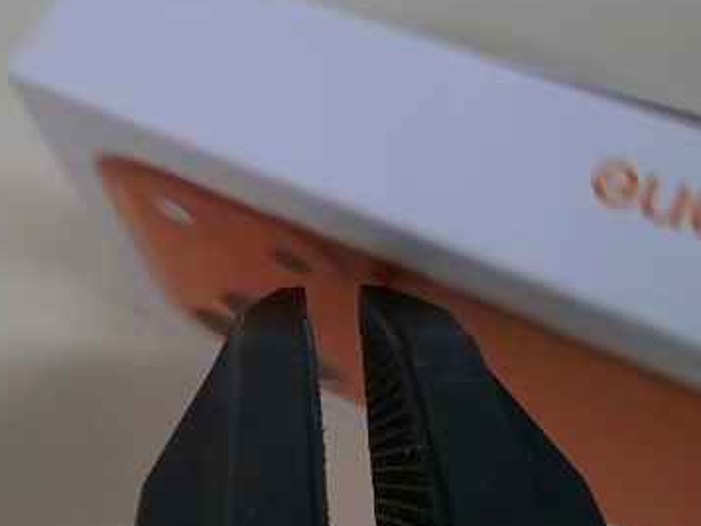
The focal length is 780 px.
Question: Point (272, 52) is how far from the camera? Report lengths in mm. Number only.
Answer: 104

Question: What's the camera depth reading for point (191, 109)? Report lengths in mm. Number only.
Answer: 101

Question: What is the distance between the camera and point (637, 235)? Report lengths in mm. Number only.
Answer: 90

Question: Distance of point (522, 328) relative to point (272, 52)? Report lengths in mm. Number only.
Answer: 48

